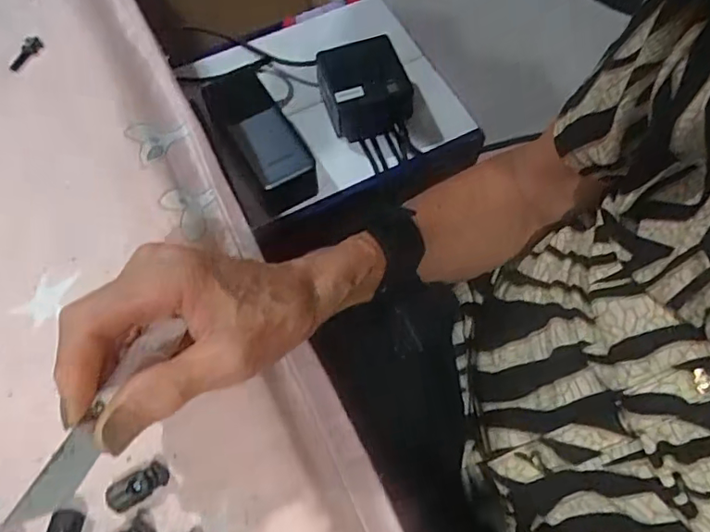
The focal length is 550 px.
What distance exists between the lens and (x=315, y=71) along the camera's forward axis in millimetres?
558

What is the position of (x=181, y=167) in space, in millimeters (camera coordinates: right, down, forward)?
(-109, -62, 346)

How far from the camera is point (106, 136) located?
34.9 centimetres

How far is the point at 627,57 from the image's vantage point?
0.988ft

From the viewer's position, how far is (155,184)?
1.081 ft

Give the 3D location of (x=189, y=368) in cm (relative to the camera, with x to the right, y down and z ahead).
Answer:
(-6.9, 4.3, 22.9)

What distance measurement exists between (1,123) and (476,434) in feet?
1.32

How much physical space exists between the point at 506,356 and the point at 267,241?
24.5 centimetres

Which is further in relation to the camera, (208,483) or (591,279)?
(591,279)

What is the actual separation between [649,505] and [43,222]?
0.39 meters

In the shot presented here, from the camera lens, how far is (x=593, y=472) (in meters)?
0.33

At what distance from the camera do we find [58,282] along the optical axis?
31.0 centimetres

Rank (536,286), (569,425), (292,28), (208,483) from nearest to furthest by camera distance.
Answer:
(208,483), (569,425), (536,286), (292,28)

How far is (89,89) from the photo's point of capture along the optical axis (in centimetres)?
36.4

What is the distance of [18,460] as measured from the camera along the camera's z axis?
0.28 metres

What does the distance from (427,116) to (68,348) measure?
0.42 metres

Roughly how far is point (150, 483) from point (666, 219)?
0.29m

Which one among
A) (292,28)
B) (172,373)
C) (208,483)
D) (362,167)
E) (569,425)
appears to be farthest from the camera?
(292,28)

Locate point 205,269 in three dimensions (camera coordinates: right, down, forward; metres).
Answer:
(-0.065, 0.002, 0.240)

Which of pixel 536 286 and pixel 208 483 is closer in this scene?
pixel 208 483

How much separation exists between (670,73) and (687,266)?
0.307 ft

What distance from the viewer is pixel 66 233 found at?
1.086 ft

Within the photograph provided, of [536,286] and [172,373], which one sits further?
[536,286]
